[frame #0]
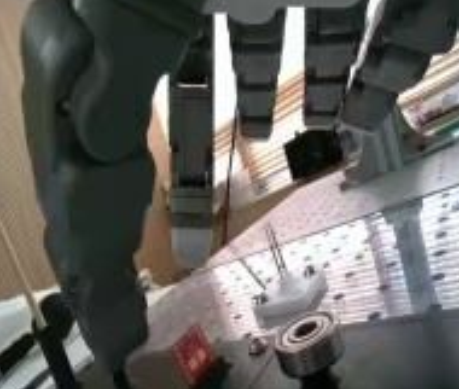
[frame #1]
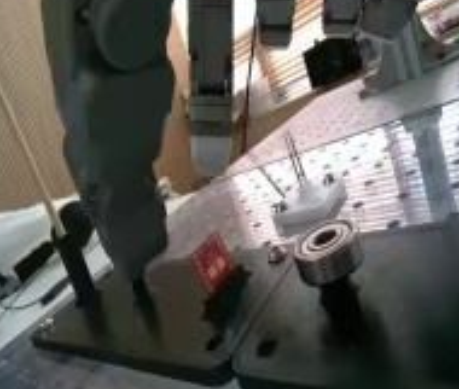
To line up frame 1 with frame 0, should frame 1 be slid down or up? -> down
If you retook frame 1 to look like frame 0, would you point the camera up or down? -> up
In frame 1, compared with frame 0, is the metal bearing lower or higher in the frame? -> higher
